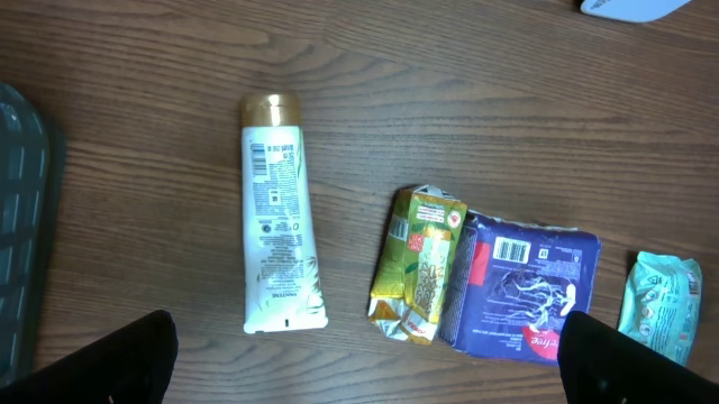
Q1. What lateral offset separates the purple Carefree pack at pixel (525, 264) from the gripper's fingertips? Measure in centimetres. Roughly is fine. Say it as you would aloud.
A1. Right: fourteen centimetres

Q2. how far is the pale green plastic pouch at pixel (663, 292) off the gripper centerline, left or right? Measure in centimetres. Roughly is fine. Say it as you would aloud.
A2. Right: thirty-two centimetres

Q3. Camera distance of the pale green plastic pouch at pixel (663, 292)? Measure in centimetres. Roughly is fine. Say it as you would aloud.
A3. Thirty-eight centimetres

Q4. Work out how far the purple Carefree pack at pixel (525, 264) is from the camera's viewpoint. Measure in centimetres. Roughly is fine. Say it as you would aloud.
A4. Thirty-two centimetres

